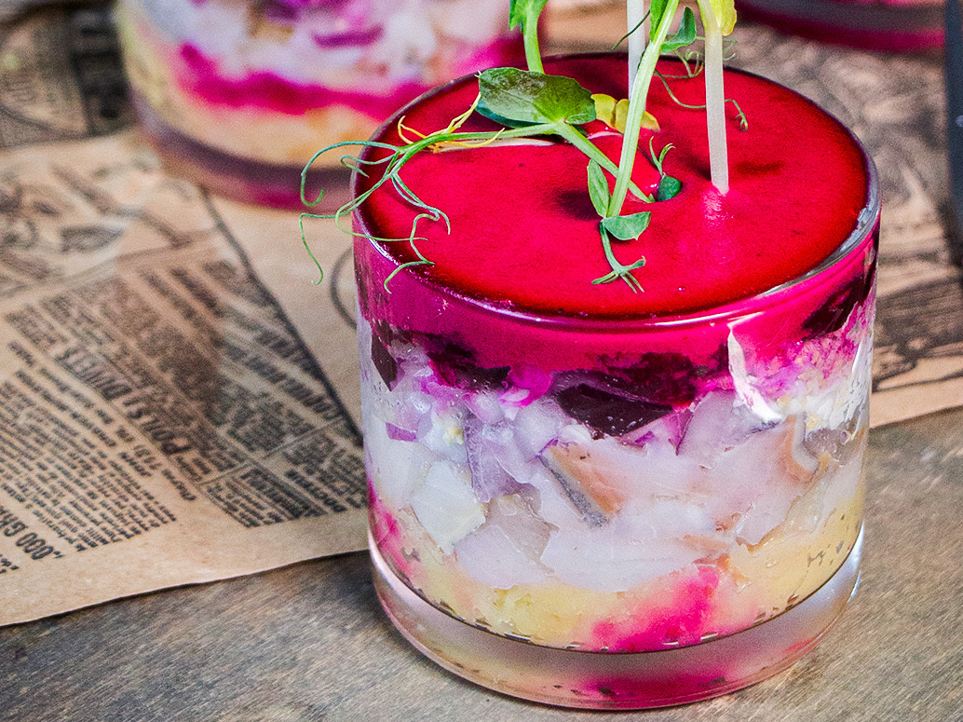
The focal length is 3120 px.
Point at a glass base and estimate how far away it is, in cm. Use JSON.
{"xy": [615, 670], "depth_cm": 46.2}
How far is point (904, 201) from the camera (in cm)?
59.6
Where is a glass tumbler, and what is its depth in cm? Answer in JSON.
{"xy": [617, 471], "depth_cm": 44.2}
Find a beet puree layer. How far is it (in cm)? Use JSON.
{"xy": [681, 238], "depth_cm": 45.1}
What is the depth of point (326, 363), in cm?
54.8
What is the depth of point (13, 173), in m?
0.610
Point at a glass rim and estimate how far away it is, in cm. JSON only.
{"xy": [648, 319], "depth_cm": 43.3}
